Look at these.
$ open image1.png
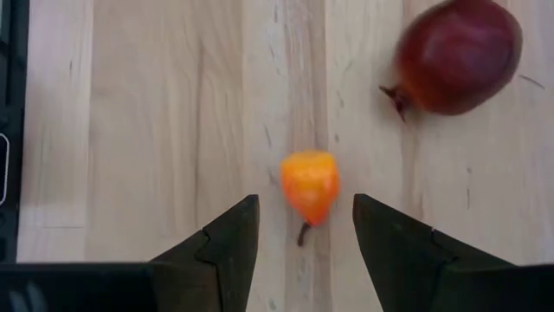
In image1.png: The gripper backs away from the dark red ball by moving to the left.
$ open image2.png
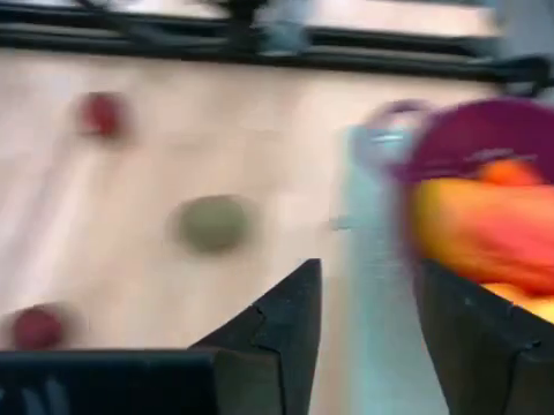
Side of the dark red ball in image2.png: left.
